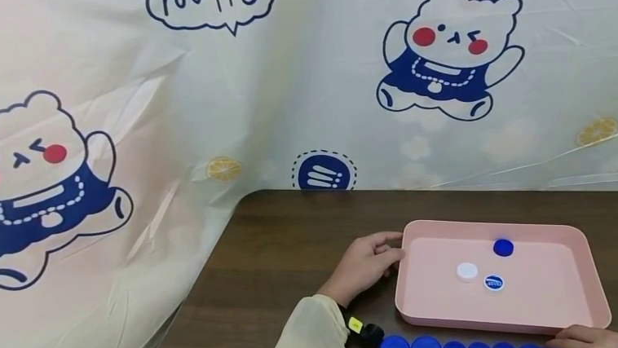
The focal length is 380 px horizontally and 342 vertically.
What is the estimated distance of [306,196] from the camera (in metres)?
0.787

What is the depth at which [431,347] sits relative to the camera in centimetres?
44.7

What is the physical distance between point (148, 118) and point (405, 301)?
0.451m

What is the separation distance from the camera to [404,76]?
55.7 centimetres

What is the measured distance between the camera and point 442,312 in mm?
475

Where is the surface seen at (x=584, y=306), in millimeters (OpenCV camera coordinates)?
(370, 199, 445)

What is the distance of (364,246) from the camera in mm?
531

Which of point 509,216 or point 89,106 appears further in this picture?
point 509,216

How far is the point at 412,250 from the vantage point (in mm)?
580

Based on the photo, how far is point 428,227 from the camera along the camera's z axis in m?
0.607

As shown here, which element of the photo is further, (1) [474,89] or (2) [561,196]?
(2) [561,196]

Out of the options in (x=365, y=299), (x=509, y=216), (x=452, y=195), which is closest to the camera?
(x=365, y=299)

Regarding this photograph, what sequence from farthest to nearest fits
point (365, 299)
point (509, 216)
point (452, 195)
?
point (452, 195) > point (509, 216) > point (365, 299)

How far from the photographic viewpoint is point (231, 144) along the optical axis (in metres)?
0.657

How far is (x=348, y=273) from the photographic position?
503mm

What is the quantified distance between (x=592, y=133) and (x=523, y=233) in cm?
20.3

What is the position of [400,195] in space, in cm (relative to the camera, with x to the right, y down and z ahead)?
(17.6, 4.5, 72.5)

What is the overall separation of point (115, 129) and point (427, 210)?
1.575ft

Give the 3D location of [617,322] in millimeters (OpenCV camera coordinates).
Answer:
(405, 216, 424)

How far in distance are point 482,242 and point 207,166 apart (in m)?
0.472

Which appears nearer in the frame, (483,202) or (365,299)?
(365,299)

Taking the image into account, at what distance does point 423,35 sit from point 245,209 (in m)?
0.484

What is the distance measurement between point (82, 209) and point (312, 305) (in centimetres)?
31.2
